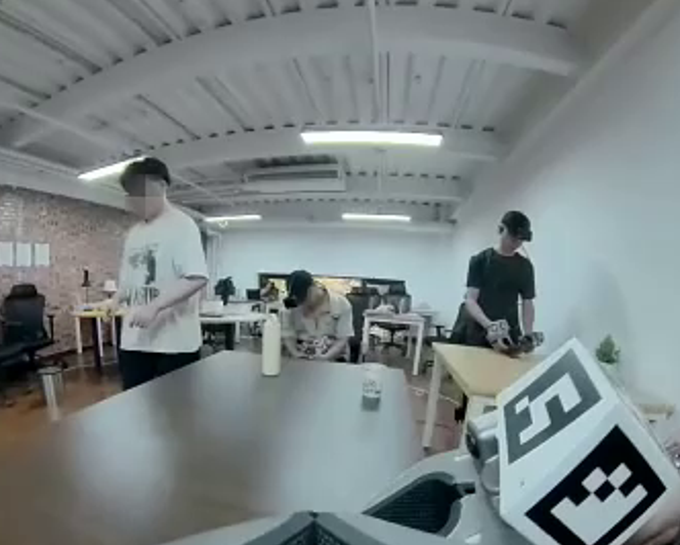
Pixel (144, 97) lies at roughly 2.828 m from the camera.
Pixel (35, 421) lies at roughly 1.669 m from the camera.
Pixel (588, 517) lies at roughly 0.081 m from the camera.
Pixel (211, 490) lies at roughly 0.368 m from the camera.
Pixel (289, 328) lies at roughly 2.068 m from the camera.
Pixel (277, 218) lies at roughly 5.780 m from the camera.
